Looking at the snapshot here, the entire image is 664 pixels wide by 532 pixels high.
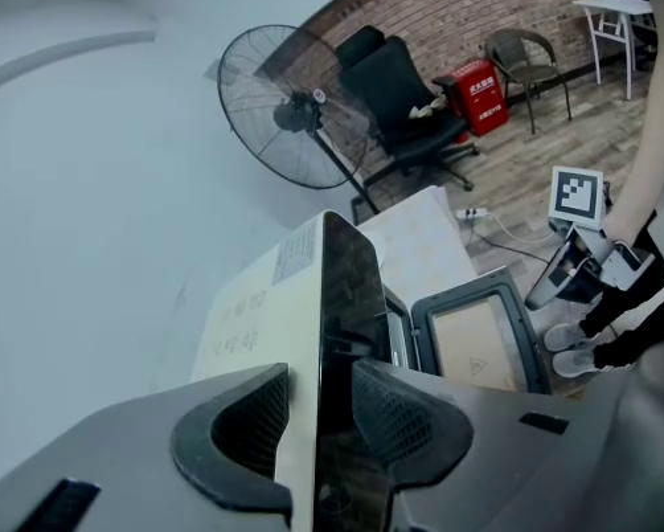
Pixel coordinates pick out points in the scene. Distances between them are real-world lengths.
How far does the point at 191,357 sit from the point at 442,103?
1775mm

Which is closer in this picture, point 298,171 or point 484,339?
point 484,339

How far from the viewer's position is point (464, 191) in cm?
115.8

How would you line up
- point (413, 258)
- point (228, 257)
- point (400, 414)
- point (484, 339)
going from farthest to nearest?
1. point (228, 257)
2. point (413, 258)
3. point (484, 339)
4. point (400, 414)

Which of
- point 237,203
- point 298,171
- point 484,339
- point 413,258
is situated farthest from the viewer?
point 298,171

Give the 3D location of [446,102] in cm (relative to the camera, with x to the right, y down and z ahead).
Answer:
(79.7, -110.1, 104.8)

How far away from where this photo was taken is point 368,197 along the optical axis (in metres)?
1.145

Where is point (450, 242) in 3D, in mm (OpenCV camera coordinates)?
(234, -45, 368)

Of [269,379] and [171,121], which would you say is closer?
[269,379]

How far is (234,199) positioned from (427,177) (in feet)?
4.557

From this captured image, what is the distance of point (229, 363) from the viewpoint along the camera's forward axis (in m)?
0.138

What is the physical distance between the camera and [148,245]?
0.405 meters

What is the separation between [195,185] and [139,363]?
0.578 m

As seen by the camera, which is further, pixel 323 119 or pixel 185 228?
pixel 323 119

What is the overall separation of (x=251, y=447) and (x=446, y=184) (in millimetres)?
1613

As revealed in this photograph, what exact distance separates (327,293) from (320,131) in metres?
0.991

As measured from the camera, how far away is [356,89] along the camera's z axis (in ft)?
3.547

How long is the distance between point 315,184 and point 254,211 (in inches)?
12.13

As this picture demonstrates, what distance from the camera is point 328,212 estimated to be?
169 millimetres

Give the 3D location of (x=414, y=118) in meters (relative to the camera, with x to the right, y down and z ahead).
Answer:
(0.568, -0.981, 1.124)

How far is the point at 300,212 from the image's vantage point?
1.071 m

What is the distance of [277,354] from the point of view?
0.401 feet

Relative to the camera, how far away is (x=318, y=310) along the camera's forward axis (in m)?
0.124
